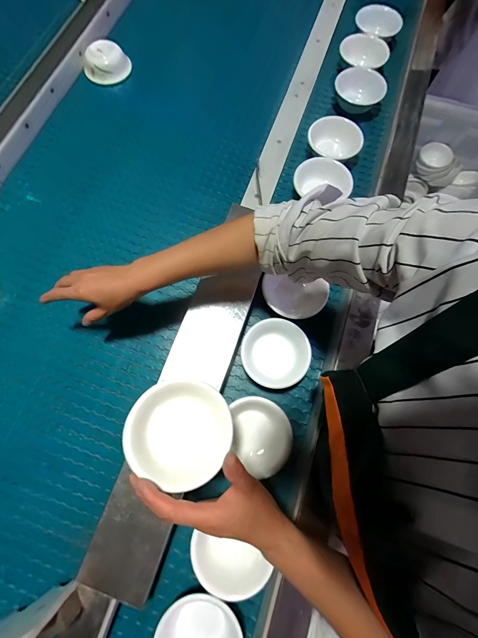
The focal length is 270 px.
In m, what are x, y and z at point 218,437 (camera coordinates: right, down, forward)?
(-0.023, 0.134, 0.300)

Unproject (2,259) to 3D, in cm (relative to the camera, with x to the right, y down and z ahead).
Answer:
(-46.8, -11.8, 52.5)

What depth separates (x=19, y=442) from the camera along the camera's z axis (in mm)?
428

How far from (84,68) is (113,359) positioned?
697 mm

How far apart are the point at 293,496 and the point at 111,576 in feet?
0.88

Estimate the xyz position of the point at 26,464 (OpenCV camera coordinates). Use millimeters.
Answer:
(-341, 233, 421)

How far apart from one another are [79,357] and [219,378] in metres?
0.25

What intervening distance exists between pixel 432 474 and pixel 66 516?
0.50 meters

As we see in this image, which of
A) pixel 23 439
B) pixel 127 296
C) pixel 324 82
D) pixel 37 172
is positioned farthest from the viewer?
pixel 324 82

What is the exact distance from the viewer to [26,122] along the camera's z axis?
0.57 m

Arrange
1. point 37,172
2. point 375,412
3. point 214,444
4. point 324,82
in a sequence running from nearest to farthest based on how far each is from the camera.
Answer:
point 375,412, point 214,444, point 37,172, point 324,82

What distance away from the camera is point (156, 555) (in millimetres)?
362

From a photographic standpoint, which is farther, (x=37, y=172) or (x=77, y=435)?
(x=37, y=172)

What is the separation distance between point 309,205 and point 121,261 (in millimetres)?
379

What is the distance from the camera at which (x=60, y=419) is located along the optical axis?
17.35 inches

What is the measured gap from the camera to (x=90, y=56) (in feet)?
2.05

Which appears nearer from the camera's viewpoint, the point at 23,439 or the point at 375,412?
the point at 375,412

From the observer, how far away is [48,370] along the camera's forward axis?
46.2cm

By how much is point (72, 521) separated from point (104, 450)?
108mm

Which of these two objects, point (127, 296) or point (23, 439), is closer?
point (127, 296)

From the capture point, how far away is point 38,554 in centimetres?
38.8

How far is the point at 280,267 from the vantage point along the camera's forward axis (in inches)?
14.07

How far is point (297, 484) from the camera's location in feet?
1.33
